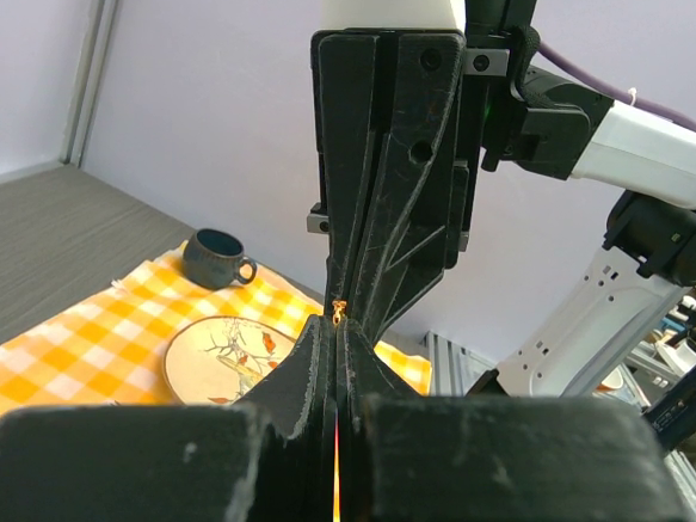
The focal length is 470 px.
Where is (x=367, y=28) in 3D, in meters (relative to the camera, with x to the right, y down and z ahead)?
(0.007, -0.088, 0.177)

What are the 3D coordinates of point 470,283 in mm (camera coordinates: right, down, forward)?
(220, 41, 841)

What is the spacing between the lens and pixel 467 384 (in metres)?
0.79

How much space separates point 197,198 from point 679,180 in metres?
0.70

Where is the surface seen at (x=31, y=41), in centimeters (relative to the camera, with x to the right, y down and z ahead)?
(-43.6, -30.3, 64.1)

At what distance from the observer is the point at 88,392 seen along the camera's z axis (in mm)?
448

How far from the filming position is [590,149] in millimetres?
312

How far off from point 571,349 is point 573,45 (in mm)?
448

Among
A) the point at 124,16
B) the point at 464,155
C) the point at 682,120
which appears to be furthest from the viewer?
the point at 124,16

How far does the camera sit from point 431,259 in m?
0.21

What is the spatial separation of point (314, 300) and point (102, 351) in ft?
1.21

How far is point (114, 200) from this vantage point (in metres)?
0.77

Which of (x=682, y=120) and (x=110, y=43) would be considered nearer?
(x=682, y=120)

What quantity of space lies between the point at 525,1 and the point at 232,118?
0.61 meters

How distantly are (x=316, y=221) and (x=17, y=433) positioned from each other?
20.2 centimetres

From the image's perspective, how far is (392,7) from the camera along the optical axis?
0.17 metres

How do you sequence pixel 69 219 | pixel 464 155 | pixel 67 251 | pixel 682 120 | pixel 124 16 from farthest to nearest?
pixel 124 16 → pixel 69 219 → pixel 67 251 → pixel 682 120 → pixel 464 155

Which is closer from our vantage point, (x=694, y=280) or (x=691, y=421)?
(x=694, y=280)

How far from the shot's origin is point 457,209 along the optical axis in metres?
0.21

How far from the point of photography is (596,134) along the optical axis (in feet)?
1.00

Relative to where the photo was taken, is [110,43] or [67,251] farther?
[110,43]

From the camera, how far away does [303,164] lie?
78.3cm

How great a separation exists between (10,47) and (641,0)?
84.8 cm
